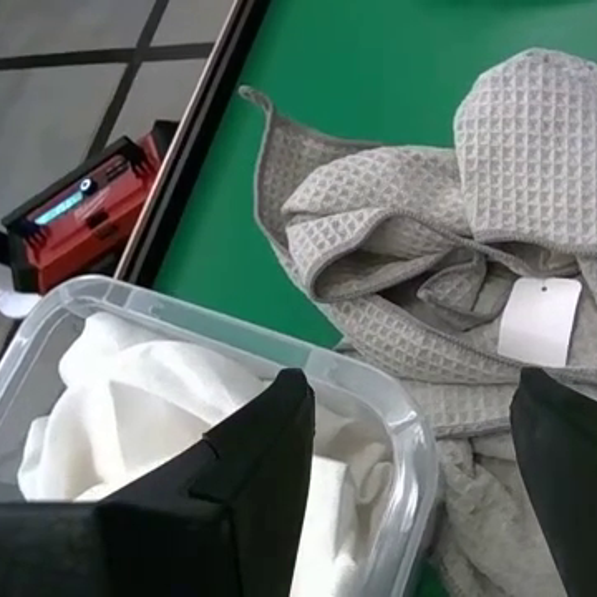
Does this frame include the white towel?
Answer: Yes
